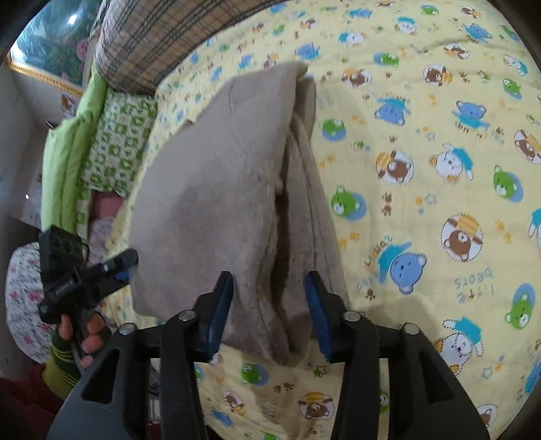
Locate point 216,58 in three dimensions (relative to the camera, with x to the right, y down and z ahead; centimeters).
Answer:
(-10.6, -34.1, 32.0)

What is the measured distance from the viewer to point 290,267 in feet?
0.426

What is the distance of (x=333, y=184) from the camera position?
15.9 centimetres

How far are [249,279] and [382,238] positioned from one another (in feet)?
0.310

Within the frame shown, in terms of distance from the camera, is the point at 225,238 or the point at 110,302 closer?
the point at 225,238

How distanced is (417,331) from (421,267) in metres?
0.060

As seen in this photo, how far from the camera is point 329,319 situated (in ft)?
0.249

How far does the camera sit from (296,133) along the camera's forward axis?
0.472 ft

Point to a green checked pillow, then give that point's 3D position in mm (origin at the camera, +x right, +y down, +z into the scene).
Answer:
[112, 135], at (-496, -280, 480)

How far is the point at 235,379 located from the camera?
15.8 cm

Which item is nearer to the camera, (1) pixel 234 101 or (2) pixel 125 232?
(1) pixel 234 101

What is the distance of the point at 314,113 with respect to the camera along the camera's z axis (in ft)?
0.603

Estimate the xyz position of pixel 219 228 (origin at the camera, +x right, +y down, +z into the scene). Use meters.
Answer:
(-0.032, 0.003, 0.134)

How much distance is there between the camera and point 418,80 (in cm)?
12.6

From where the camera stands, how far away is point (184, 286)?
150mm

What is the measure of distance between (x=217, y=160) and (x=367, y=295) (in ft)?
0.482

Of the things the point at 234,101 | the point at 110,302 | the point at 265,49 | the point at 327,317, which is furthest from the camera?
the point at 110,302

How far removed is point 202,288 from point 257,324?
51 mm
